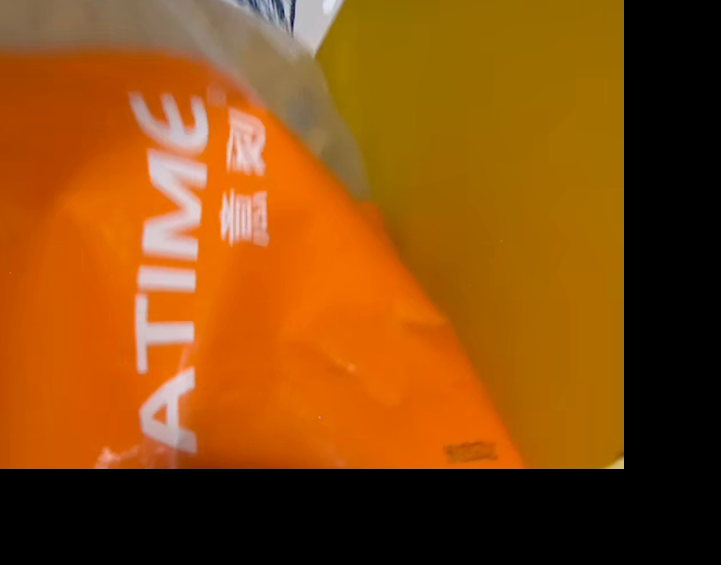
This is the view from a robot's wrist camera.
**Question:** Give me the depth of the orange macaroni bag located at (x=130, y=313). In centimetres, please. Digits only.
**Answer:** 10.4

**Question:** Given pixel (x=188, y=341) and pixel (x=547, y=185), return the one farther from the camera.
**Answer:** pixel (x=547, y=185)

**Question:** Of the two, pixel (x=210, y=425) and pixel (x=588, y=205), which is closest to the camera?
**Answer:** pixel (x=210, y=425)

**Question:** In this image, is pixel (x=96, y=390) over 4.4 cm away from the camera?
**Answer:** Yep

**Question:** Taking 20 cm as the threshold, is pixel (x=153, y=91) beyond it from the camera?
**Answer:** Nope

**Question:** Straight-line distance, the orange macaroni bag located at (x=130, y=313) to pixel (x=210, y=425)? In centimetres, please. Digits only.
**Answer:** 2.6

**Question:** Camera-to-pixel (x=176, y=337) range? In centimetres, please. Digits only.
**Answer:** 11.0

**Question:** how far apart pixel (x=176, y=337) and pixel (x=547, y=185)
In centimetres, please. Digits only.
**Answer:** 10.5

